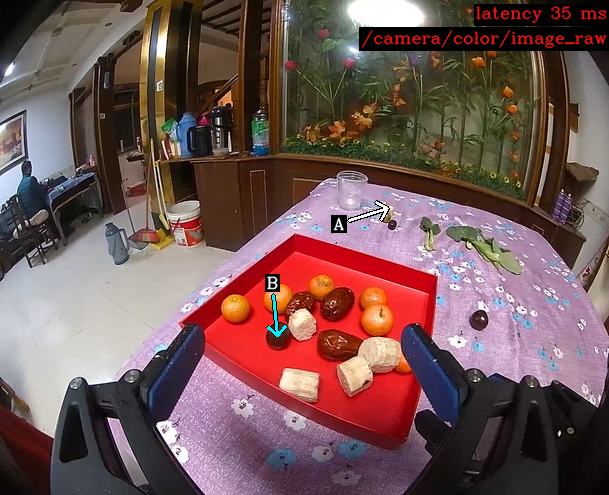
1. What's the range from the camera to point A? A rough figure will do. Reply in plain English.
54 cm.
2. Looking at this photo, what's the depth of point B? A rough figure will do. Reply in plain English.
Depth: 23 cm.
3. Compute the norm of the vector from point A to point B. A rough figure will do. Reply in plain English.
Best guess: 44 cm.
